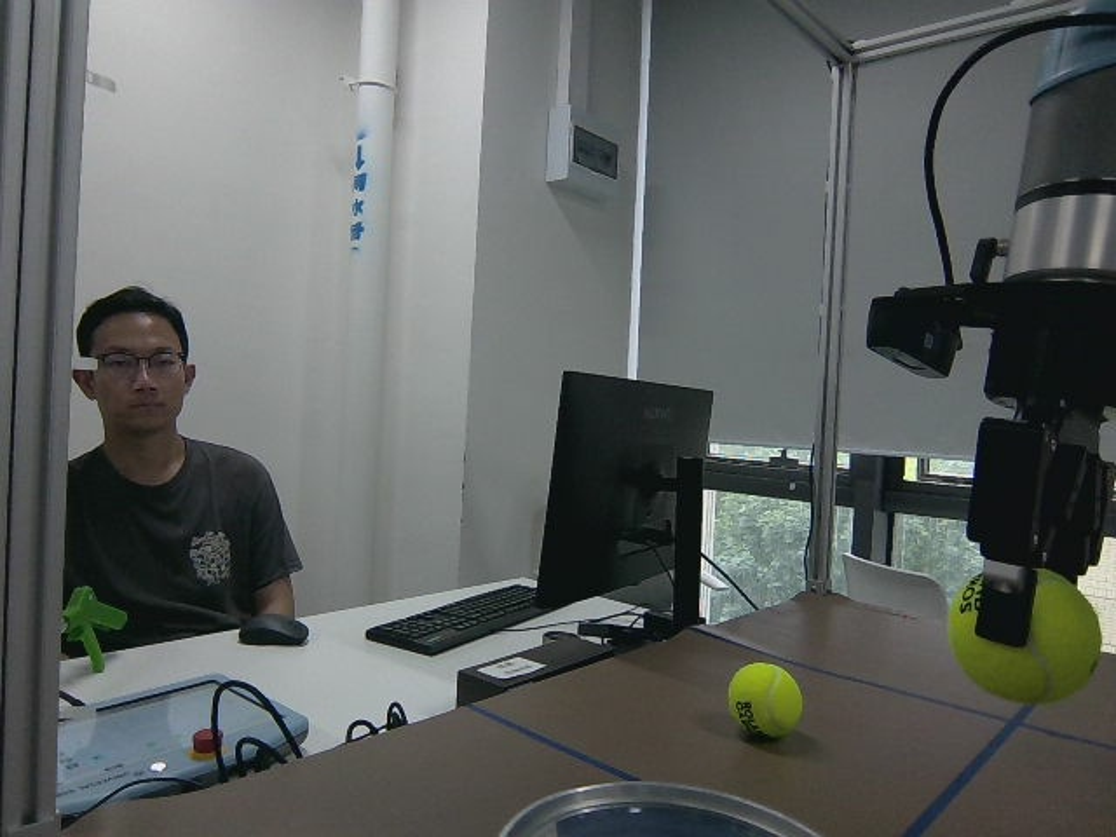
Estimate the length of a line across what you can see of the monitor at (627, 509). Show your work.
True size: about 31.4 cm
Edge pixels: (618, 587), (643, 380)
Size in the image = sqrt((643 - 618)^2 + (587 - 380)^2) = 209 px
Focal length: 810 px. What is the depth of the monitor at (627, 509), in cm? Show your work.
Distance = focal length * true size / size in the image = 810 * 31.4 / 209 = 121.7 cm
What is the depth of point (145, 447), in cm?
144.8
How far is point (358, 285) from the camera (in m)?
2.587
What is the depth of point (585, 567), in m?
1.129
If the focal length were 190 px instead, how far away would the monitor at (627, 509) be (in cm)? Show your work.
Distance = focal length * true size / size in the image = 190 * 31.4 / 209 = 28.5 cm
